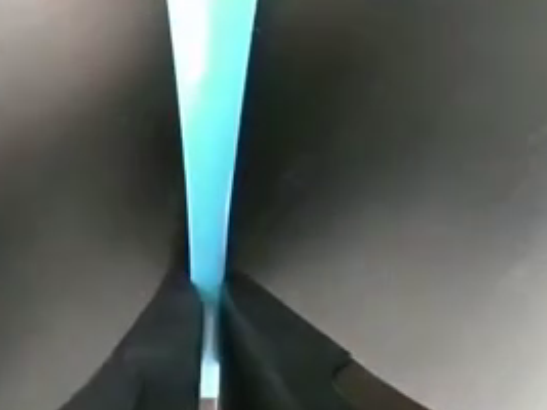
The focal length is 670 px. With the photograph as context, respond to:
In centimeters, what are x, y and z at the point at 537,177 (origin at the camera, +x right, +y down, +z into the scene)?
(4.2, -0.5, 11.8)

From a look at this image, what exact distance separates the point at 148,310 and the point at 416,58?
0.187 feet

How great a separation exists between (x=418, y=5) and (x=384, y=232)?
0.037 m

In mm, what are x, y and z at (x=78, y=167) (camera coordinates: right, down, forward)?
(-33, -6, 109)

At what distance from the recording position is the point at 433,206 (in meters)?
0.118

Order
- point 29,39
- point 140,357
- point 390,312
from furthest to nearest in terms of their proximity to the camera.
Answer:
point 390,312 → point 29,39 → point 140,357

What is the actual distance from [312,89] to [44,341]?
6.7 centimetres

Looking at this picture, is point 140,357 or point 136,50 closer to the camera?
point 140,357

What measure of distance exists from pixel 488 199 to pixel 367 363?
36 millimetres

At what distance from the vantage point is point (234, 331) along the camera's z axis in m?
0.087

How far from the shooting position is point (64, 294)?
0.118 metres

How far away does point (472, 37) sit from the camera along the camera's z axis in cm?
10.8

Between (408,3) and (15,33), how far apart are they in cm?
6.1

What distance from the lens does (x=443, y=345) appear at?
128 millimetres

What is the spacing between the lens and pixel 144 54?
0.103 metres

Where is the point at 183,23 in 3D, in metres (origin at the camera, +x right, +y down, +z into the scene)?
(-0.014, -0.027, 0.099)

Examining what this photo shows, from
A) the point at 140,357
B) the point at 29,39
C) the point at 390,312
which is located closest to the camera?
the point at 140,357

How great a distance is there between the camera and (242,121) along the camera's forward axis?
0.108 meters

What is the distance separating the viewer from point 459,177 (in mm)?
116

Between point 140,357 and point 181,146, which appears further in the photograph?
point 181,146

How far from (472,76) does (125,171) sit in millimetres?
57

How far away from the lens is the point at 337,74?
0.353ft

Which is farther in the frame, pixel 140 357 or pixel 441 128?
pixel 441 128
